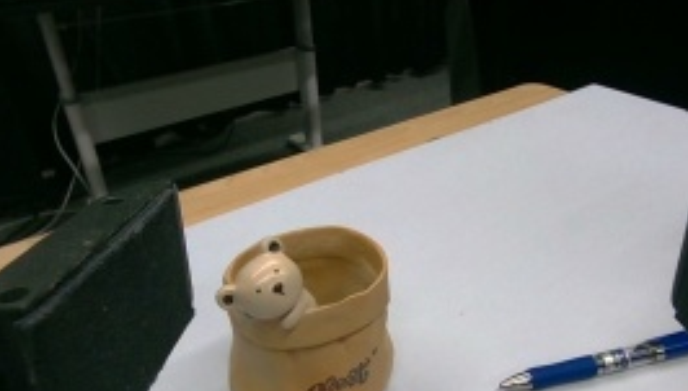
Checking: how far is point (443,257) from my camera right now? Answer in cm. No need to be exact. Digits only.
40
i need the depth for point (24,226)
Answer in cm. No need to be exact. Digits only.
184
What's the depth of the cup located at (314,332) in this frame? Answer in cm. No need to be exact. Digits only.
24
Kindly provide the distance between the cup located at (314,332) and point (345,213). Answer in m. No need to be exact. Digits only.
0.23
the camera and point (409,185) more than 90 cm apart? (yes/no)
no
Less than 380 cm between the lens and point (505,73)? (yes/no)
yes
